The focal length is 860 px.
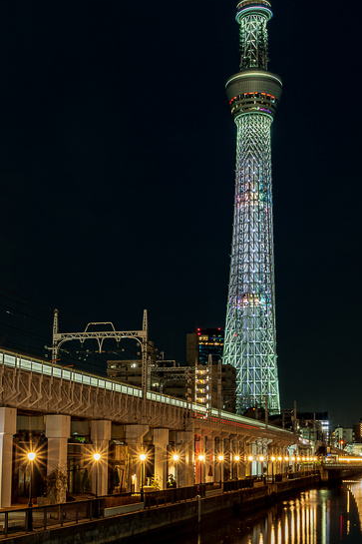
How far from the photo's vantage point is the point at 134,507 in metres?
51.6

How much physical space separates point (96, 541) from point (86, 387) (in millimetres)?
16023

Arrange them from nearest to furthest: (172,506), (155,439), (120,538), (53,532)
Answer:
1. (53,532)
2. (120,538)
3. (172,506)
4. (155,439)

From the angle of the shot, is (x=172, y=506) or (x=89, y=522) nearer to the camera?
(x=89, y=522)

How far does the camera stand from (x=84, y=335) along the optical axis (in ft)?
199

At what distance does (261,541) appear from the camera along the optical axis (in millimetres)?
60688

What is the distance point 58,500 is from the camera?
49996 millimetres

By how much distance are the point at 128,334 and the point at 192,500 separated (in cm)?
1280

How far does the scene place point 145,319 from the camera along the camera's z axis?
217 feet

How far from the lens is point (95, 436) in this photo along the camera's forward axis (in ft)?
202

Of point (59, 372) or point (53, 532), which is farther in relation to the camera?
point (59, 372)

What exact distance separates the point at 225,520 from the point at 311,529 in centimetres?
700

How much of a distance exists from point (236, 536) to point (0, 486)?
903 inches

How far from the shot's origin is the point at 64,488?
5056 centimetres

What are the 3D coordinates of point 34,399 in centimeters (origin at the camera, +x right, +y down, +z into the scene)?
(-845, 733, 4957)

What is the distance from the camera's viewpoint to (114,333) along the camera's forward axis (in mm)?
59982

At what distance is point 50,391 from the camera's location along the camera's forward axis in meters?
51.8

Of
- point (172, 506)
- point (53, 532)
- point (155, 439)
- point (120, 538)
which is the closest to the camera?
point (53, 532)

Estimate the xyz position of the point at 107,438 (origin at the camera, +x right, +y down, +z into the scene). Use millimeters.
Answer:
(-5310, 11859, 62081)

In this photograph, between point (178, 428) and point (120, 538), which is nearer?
point (120, 538)

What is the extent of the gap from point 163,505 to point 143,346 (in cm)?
1327

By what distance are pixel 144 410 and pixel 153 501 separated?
12.2 metres

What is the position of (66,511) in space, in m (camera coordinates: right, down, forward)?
(-5.44, 11.26, 41.18)
